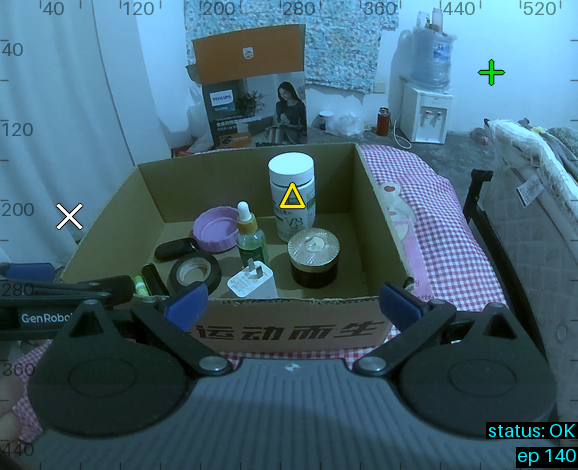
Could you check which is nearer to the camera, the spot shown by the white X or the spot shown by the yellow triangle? the spot shown by the yellow triangle
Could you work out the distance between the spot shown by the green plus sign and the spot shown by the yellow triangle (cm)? 206.7 cm
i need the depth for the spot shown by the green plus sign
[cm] 132.2 cm
